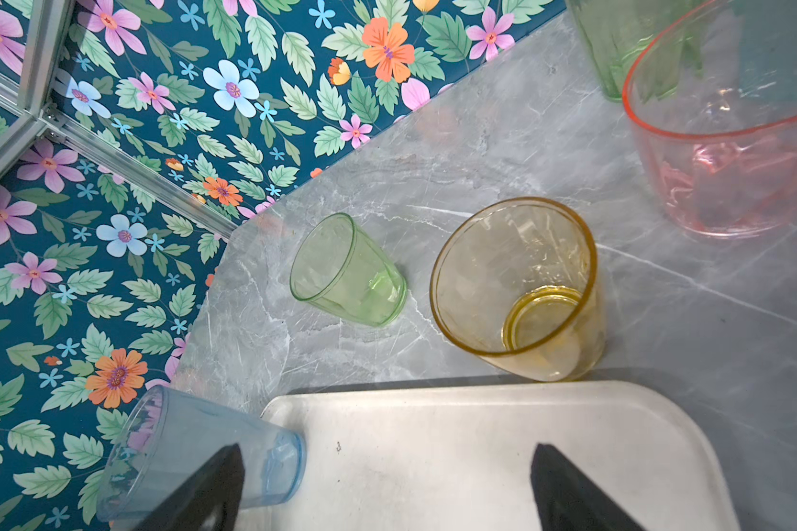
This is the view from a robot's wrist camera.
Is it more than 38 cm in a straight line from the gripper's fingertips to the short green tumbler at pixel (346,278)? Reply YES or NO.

NO.

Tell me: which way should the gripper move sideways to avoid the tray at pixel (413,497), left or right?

Left.

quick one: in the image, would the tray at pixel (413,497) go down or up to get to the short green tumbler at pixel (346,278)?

Up.

